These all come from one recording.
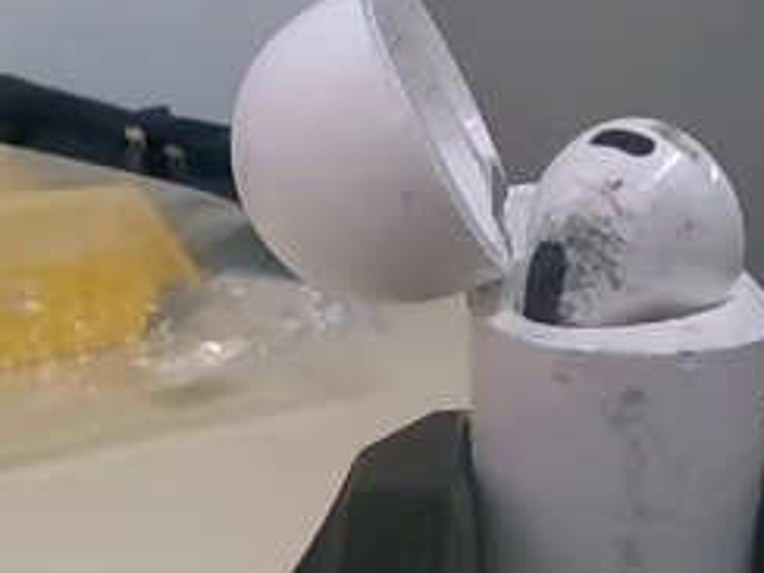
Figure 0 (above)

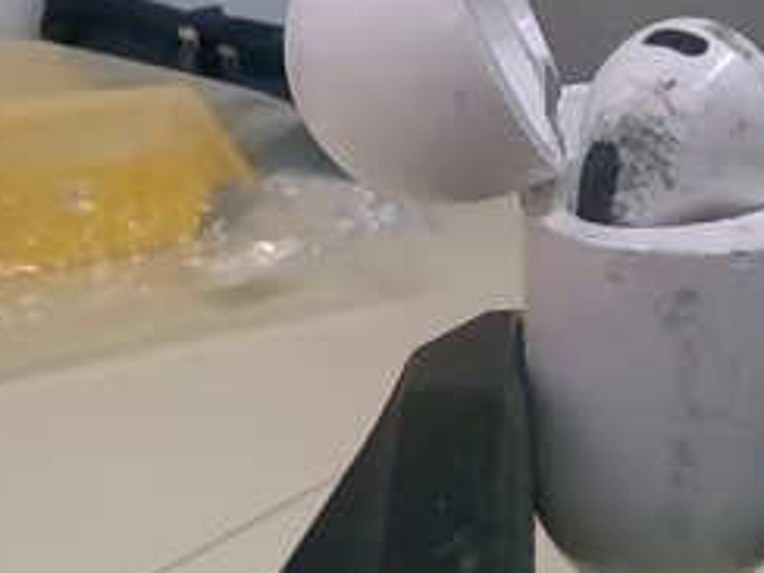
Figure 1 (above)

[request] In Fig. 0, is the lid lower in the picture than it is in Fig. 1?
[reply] Yes
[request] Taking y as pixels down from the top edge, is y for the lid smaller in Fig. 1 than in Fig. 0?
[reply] Yes
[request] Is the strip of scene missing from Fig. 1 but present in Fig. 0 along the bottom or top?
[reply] Top
